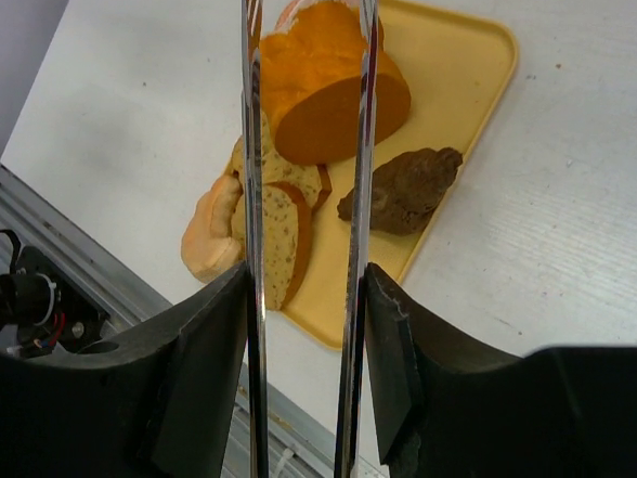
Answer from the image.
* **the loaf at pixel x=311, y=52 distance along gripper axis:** 0.208 m
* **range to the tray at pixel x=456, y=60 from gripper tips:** 0.293 m
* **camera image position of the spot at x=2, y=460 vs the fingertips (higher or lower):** lower
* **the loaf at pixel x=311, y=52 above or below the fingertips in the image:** above
